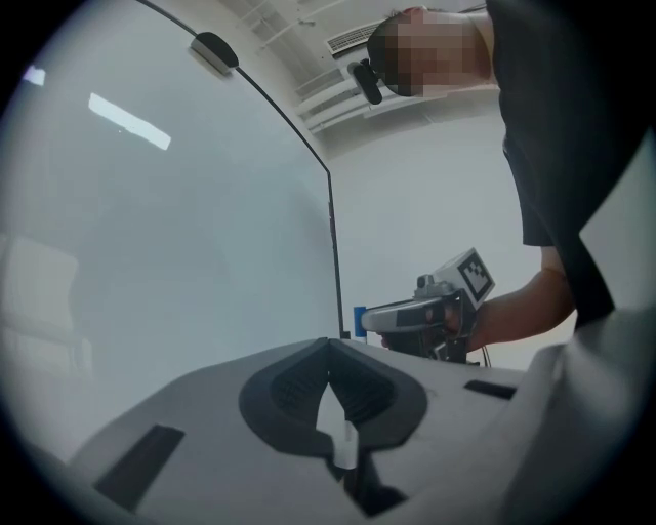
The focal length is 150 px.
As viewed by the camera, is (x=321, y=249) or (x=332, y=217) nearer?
(x=321, y=249)

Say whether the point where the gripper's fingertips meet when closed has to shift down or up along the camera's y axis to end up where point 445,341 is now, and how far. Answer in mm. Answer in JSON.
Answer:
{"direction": "down", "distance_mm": 55}

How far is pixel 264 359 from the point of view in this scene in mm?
68

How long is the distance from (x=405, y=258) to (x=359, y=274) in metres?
0.30

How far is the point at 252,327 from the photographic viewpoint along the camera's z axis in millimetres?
187

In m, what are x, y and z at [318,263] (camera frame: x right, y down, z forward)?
(-0.023, 0.001, 0.369)

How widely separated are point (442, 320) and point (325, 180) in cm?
52.3

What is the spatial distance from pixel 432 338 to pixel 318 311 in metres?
0.23

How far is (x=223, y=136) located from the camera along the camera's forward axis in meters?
0.18

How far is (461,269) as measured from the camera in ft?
0.52

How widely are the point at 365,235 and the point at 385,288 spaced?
0.39 meters

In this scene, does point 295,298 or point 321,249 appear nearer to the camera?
point 295,298

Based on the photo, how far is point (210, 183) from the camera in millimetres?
161

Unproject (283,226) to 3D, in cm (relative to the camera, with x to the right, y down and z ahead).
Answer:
(-8.4, -6.9, 28.3)

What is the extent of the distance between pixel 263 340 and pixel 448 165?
4.735ft

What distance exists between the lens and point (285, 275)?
0.27 m

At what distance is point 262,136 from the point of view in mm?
258

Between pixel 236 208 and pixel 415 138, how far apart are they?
1.58 m

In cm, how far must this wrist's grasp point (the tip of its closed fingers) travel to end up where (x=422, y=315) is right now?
12.0

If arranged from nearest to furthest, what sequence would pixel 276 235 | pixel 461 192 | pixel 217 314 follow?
pixel 217 314 < pixel 276 235 < pixel 461 192

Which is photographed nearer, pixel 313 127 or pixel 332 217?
pixel 332 217

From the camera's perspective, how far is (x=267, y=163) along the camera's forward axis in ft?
0.86

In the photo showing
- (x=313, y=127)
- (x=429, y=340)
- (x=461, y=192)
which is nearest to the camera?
(x=429, y=340)

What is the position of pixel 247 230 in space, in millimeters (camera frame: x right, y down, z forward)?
(-117, -47, 209)

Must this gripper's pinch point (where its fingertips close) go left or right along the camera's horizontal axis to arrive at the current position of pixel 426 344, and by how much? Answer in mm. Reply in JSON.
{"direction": "right", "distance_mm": 131}

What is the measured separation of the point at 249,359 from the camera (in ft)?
0.22

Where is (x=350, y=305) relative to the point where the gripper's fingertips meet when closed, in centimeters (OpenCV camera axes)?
(13.6, 22.2, 86.0)
